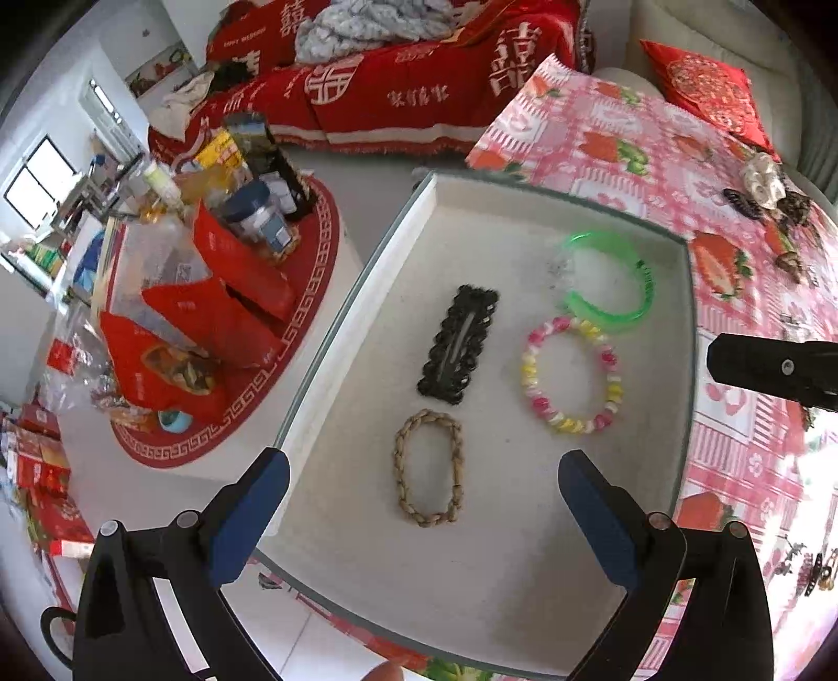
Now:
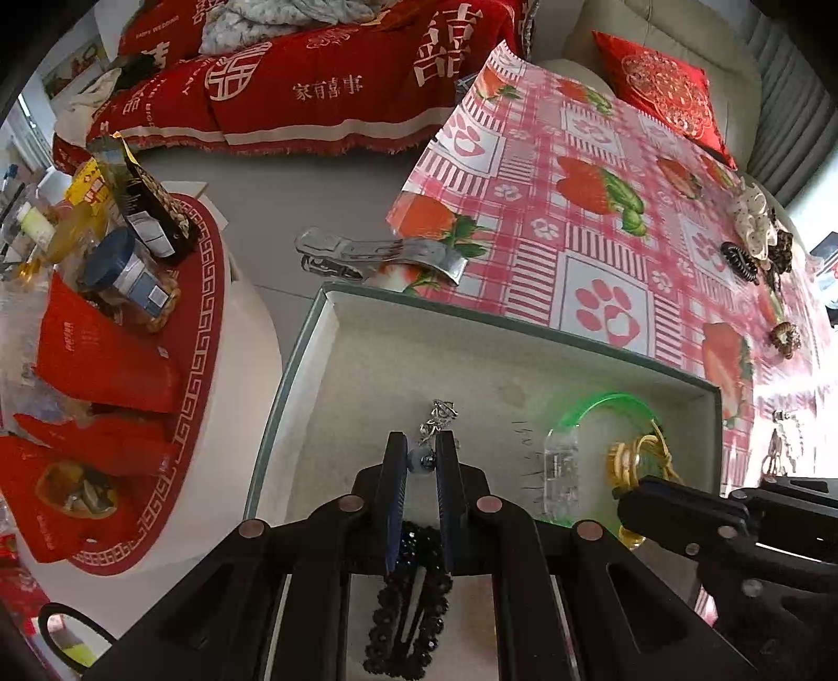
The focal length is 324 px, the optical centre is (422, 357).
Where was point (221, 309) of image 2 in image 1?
[335, 251]
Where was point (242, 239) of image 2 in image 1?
[345, 222]
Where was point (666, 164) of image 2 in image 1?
[683, 139]
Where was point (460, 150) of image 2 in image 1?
[513, 128]
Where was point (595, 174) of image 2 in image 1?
[612, 141]
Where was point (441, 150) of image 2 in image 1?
[501, 127]
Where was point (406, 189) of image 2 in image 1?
[478, 146]
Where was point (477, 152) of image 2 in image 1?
[526, 129]
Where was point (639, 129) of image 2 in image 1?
[663, 116]
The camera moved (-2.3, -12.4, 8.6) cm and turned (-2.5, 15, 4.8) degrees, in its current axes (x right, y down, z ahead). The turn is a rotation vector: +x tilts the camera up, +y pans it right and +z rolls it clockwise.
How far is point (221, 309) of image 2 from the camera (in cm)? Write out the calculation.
In image 1: (335, 251)
Lens distortion: too large to triangulate
Depth by eye ≈ 37.6 cm
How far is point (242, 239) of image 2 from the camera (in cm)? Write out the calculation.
In image 1: (345, 222)
Lens distortion: too large to triangulate
Depth by eye ≈ 82.2 cm
